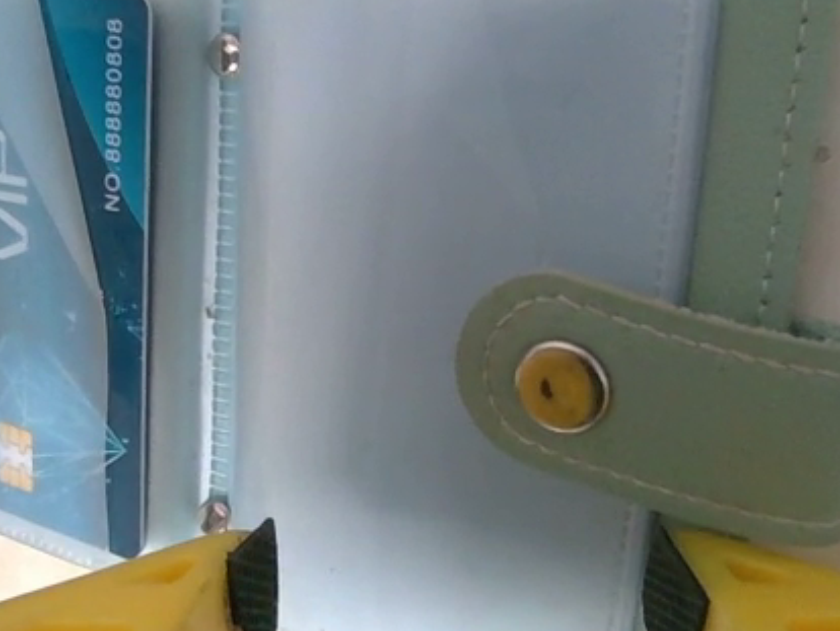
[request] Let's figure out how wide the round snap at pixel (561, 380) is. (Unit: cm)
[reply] 1.1 centimetres
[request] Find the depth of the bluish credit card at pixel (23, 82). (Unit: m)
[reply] 0.118 metres
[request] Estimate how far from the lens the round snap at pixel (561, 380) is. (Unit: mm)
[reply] 90 millimetres
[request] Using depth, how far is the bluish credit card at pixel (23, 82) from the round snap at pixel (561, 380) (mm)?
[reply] 91 millimetres
